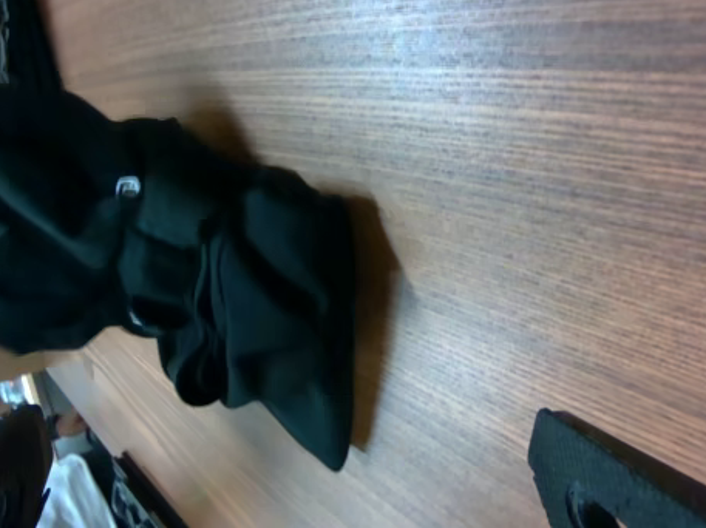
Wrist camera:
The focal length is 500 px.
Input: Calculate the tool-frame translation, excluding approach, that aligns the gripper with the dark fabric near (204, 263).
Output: 2.0 in left / 1.7 in down
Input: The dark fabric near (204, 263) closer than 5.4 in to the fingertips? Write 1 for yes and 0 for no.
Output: 0
